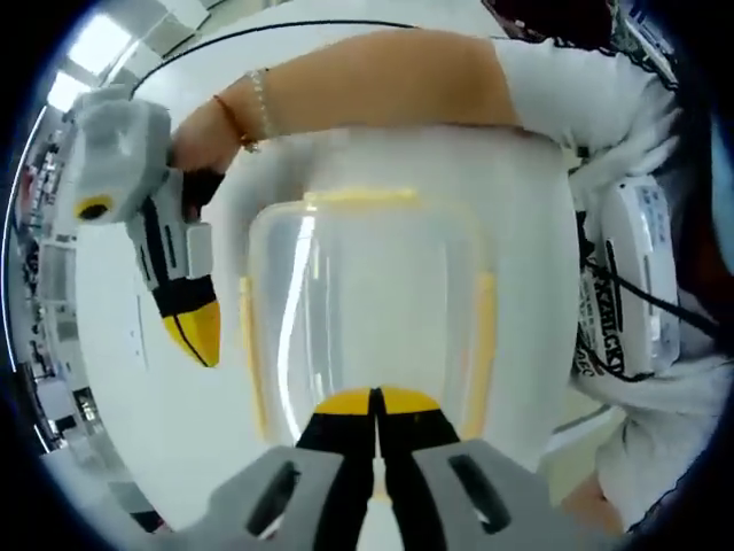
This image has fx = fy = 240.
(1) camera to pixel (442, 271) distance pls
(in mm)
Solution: 194
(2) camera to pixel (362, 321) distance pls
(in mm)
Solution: 199
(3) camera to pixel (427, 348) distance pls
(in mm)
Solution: 194
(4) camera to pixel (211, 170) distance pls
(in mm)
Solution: 131
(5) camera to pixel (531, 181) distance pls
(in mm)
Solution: 187
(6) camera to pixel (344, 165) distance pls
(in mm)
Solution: 205
